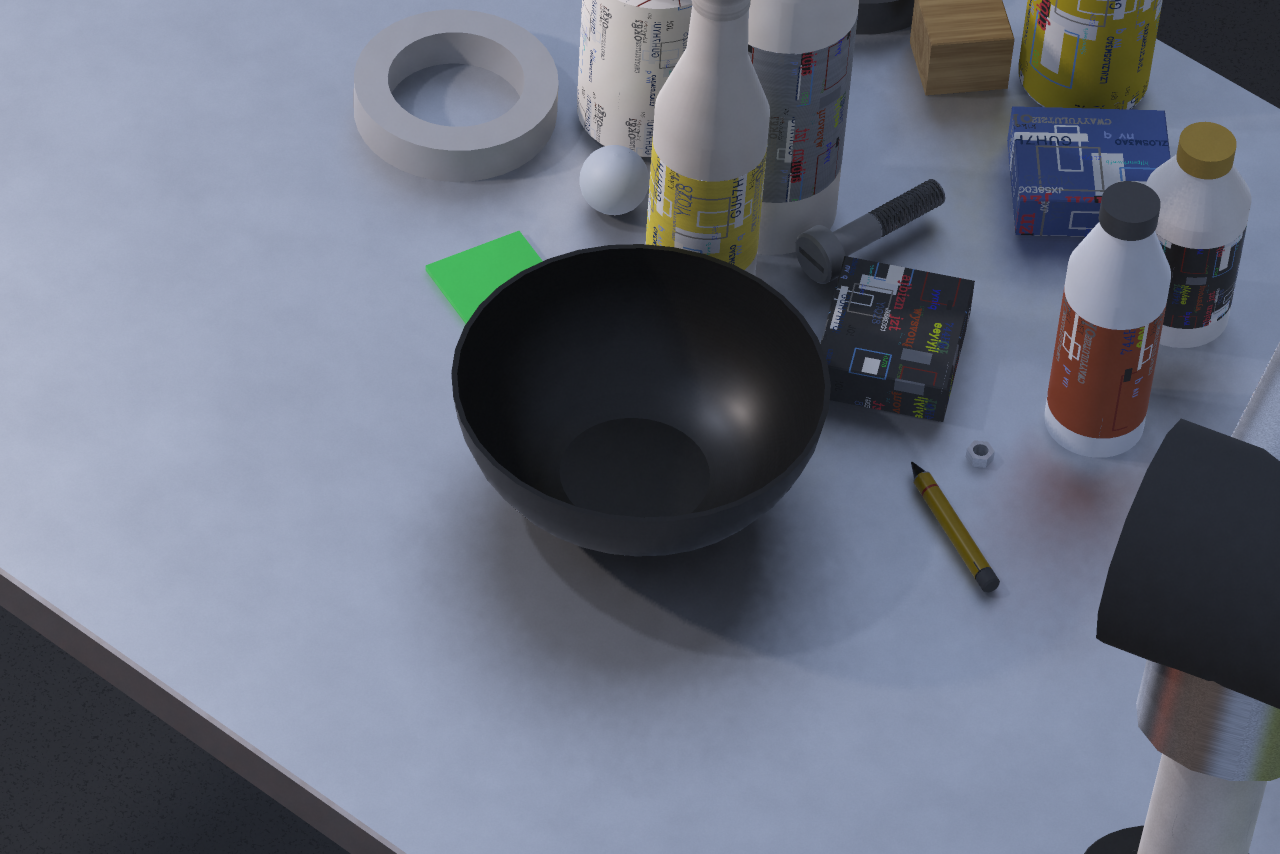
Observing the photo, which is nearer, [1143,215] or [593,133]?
[1143,215]

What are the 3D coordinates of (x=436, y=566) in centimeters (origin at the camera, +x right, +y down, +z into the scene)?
(-10.4, 7.1, 253.0)

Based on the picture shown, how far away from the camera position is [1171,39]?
3.975m

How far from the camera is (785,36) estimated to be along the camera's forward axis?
8.442 feet

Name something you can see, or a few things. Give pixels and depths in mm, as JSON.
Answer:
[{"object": "bowl", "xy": [640, 397], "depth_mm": 2606}, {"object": "bottle", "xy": [1109, 327], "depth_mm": 2530}]

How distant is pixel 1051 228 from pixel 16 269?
564 millimetres

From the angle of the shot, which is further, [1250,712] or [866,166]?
[866,166]

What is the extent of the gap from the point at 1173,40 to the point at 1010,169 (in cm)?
126.5

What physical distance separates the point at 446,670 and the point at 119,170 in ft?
1.302

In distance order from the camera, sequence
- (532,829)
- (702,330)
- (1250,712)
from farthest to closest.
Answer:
(702,330) > (532,829) > (1250,712)

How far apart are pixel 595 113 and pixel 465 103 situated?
0.082m

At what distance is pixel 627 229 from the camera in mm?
2701

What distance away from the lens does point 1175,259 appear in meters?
2.612

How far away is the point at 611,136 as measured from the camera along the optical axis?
272.7cm

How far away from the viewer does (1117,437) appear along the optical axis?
102.09 inches

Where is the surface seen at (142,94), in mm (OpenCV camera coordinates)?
(-277, -185, 2754)

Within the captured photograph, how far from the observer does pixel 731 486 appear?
2.567 m

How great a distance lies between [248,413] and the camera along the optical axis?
2596 millimetres
